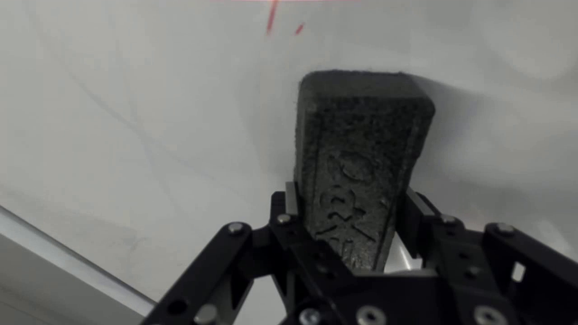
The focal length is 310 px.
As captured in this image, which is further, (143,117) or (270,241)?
(143,117)

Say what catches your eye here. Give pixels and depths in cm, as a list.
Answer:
- dark grey block-shaped eraser (361,127): 12.1 cm

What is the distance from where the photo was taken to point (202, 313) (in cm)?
8.7

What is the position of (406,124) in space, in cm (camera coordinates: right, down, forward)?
(4.8, -1.5, 12.1)

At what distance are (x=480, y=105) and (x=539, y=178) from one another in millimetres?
62

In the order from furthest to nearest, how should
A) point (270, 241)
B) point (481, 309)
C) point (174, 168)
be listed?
point (174, 168) → point (270, 241) → point (481, 309)

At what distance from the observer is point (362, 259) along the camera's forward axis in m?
0.157

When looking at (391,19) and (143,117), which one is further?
(143,117)

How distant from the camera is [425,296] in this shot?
0.091 metres

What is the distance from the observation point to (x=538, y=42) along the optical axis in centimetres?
13.2

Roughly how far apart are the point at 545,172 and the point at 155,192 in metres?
0.232

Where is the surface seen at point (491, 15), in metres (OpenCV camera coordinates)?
(0.086, -0.061, 0.127)

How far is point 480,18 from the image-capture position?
0.422 feet

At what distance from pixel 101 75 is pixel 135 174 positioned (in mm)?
65

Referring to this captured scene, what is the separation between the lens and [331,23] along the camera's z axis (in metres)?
0.136

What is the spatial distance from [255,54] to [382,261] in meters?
0.121

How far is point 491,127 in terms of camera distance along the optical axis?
0.157 m

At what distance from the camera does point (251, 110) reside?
6.49 inches
